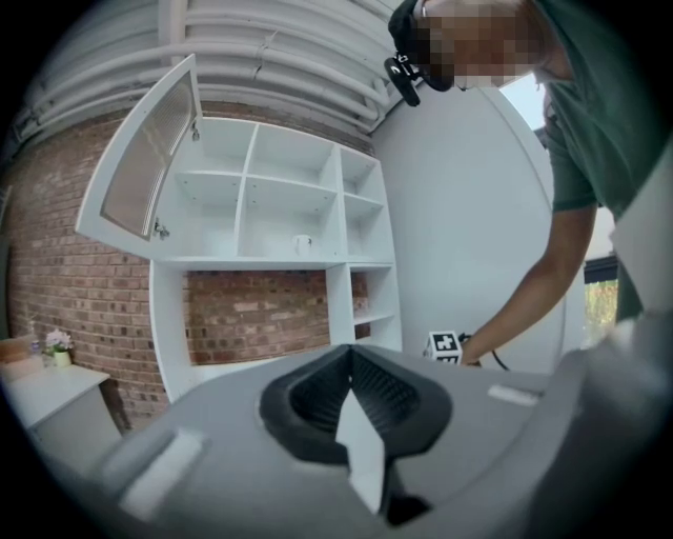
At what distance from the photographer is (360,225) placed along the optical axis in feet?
3.310

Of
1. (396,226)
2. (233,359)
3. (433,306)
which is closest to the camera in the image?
(233,359)

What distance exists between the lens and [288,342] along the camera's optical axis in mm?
766

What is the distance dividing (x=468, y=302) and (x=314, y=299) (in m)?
0.859

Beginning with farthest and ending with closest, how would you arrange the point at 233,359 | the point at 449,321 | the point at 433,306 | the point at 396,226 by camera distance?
the point at 396,226, the point at 433,306, the point at 449,321, the point at 233,359

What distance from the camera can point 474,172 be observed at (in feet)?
2.100

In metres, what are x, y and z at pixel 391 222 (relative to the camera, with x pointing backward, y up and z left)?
(-1.206, 0.364, -0.390)

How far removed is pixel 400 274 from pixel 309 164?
3.171 ft

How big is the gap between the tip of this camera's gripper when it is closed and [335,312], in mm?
651

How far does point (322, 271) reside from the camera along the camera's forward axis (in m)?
0.915

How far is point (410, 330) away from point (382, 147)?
1573mm

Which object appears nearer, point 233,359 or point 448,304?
point 233,359

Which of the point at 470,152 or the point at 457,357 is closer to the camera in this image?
the point at 457,357

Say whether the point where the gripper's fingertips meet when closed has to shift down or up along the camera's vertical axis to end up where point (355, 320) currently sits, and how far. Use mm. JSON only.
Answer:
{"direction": "down", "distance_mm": 167}

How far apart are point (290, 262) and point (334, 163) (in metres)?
0.553

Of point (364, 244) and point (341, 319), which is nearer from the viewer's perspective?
point (341, 319)

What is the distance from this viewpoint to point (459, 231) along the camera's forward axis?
2.511 feet

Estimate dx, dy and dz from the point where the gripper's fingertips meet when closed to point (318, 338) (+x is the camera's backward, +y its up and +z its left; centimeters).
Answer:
(-73.9, -34.6, 14.8)

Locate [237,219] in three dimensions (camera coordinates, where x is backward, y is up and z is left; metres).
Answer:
(-0.461, 0.163, 0.354)

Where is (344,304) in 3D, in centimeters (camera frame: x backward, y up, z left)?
(-66.5, -15.7, -0.7)

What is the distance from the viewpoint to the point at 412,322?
1041 mm

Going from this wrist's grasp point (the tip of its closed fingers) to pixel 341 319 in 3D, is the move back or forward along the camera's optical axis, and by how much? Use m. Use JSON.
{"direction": "forward", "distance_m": 0.583}

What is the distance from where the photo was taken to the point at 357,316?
2.302 ft

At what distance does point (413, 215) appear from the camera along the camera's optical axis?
102.7 centimetres

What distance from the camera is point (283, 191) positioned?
0.612m

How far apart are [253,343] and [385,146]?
5.777 ft

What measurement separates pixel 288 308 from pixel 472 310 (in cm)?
99.4
